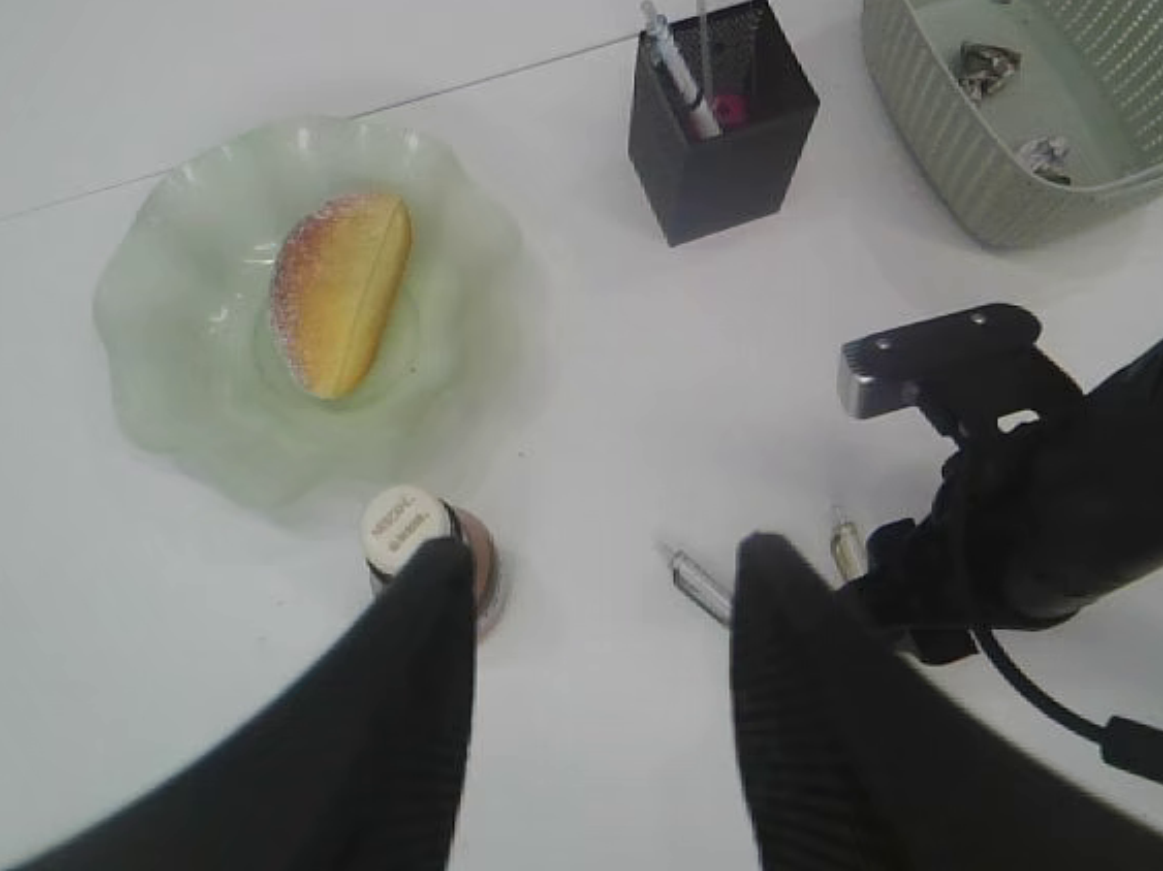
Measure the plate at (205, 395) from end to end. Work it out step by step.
Physical size ≈ 21.6 cm
Opposite edges: (165, 453), (442, 143)
Size in the image = √((442 - 165)² + (453 - 143)²) = 416 px
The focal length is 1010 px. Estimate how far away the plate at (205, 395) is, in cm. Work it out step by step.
Depth = focal length · physical size / size in the image = 1010 · 21.6 / 416 = 52.4 cm
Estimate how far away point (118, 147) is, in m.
0.623
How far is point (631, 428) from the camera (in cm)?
55.4
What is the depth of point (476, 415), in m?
0.556
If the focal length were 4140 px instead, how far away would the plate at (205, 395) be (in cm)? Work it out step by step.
Depth = focal length · physical size / size in the image = 4140 · 21.6 / 416 = 215.0 cm
